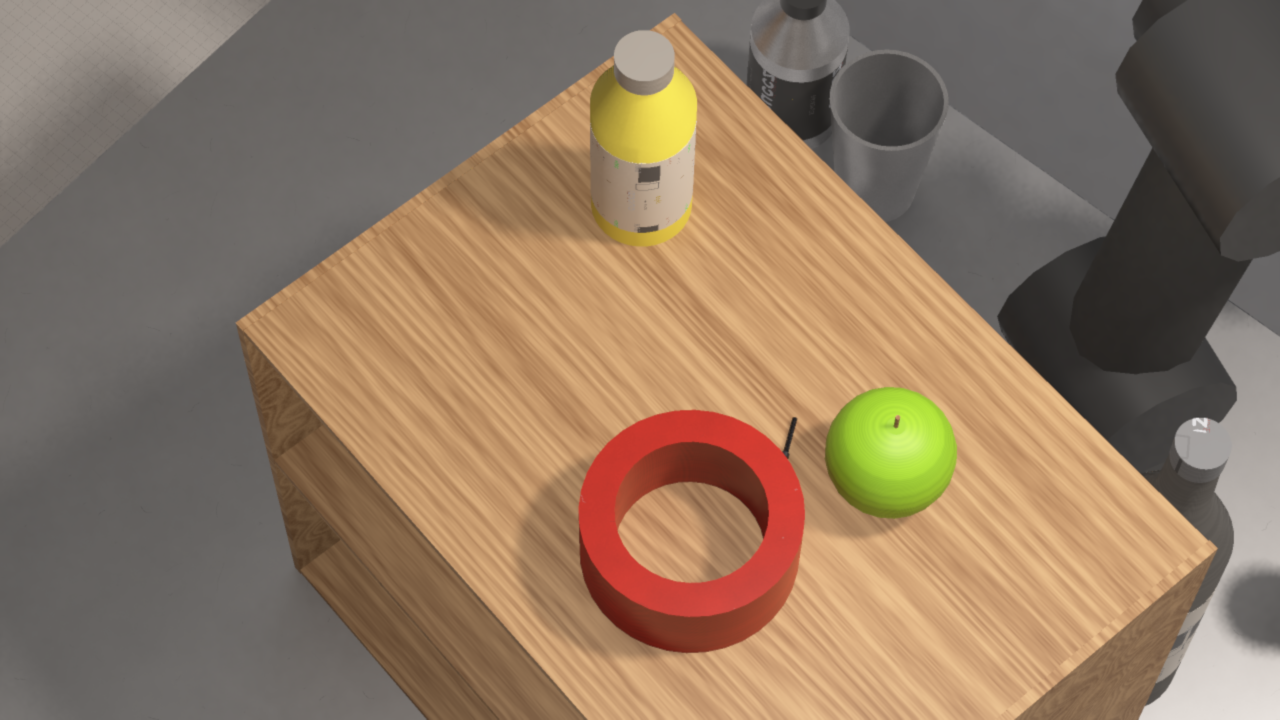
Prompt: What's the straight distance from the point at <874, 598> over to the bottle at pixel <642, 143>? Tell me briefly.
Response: Just about 0.8 ft.

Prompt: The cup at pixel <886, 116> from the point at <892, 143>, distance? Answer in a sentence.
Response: I'd say 0.1 ft.

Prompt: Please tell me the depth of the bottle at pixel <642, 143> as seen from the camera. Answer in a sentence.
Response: The camera is 4.8 ft from the bottle at pixel <642, 143>.

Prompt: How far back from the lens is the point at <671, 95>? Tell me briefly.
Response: 4.8 ft, roughly.

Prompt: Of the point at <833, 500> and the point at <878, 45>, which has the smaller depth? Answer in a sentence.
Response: It looks like the point at <833, 500> is nearer.

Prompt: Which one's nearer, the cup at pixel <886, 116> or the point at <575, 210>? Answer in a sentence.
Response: Pretty sure it's the point at <575, 210>.

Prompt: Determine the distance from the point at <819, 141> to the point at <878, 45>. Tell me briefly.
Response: Close to 0.8 ft.

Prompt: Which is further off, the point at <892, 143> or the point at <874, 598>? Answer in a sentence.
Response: The point at <892, 143>, it's more distant.

